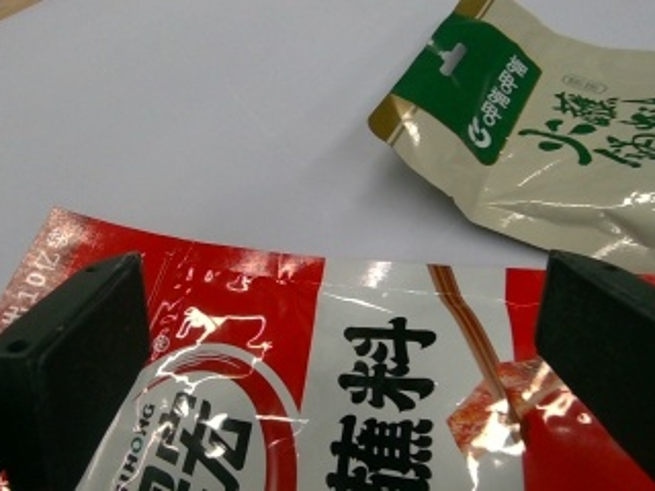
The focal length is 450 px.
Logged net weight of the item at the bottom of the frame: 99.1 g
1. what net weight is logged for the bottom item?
99.1 g
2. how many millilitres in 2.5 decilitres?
250 ml
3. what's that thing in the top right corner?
a beige and green packet
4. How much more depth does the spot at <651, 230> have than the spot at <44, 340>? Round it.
approx. 9 centimetres
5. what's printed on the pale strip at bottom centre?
large black Chinese characters
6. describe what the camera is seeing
Two shiny printed packets, one red and white and one beige and green, lie on a pale surface with black gripper fingers at the left and right edges.
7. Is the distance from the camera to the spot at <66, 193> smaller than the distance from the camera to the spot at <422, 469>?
no
